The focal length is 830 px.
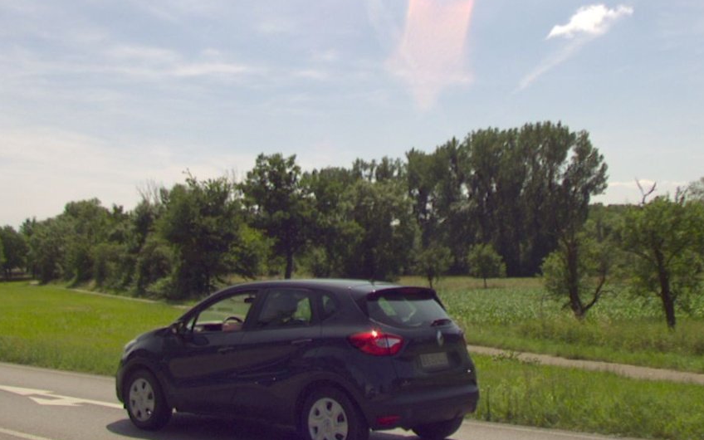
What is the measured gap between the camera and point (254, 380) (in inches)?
295

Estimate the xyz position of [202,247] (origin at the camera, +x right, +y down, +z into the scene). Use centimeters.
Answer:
(-1114, 200, 6080)

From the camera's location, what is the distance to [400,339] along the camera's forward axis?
21.7 ft

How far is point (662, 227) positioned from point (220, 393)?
745 inches

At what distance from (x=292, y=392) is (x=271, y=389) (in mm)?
246

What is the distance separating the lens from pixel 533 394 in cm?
683

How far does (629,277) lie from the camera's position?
24541 millimetres

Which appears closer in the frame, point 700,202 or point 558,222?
point 700,202

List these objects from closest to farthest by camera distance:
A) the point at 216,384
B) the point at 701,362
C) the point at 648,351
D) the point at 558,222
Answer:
the point at 216,384 → the point at 701,362 → the point at 648,351 → the point at 558,222

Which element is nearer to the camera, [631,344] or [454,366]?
[454,366]

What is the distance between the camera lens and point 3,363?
17.0m

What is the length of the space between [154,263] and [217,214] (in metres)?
14.1

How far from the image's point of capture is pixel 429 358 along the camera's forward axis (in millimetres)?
6337

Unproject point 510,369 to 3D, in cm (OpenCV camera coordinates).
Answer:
(125, 115, 660)

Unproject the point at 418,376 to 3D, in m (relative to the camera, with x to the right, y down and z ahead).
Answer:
(0.51, 1.17, 6.32)

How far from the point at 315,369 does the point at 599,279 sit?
74.5 feet

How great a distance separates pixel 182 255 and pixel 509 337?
57.5 metres

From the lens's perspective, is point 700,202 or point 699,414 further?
point 700,202

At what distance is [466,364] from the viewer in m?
6.36

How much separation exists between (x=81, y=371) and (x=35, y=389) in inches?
119

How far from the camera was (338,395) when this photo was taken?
6.85 m

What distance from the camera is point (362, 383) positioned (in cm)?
667

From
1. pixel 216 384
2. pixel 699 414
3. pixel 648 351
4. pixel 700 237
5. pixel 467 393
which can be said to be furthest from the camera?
pixel 700 237
